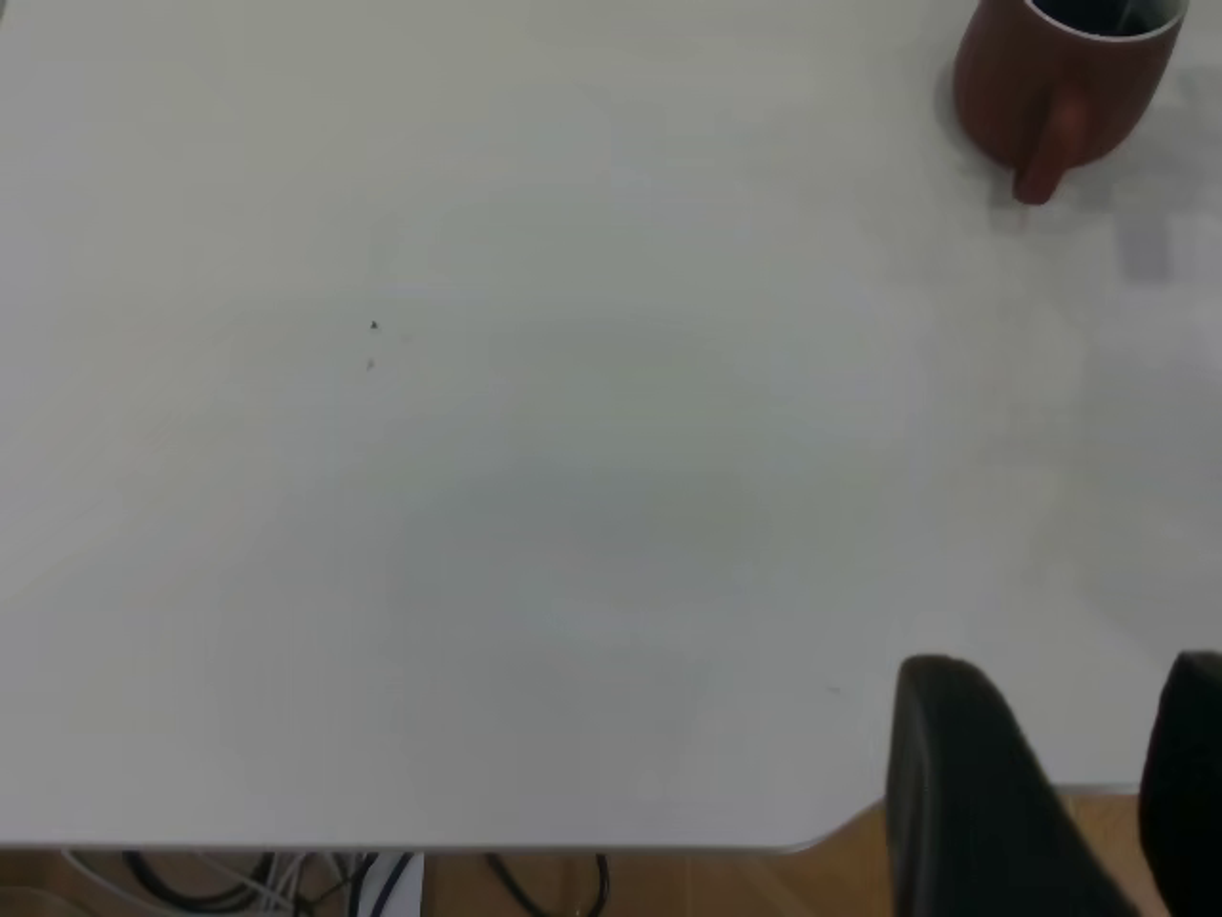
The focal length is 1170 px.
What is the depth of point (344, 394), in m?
0.517
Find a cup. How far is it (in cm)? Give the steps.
Location: (1058, 77)
Endpoints: (955, 102), (1148, 102)
Span in the image = 1148 - 955 = 193 px
True span: about 8.9 cm
Depth = focal length * true span / span in the image = 1170 * 8.9 / 193 = 54.0 cm
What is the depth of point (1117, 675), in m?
0.470
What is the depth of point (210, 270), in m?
0.543
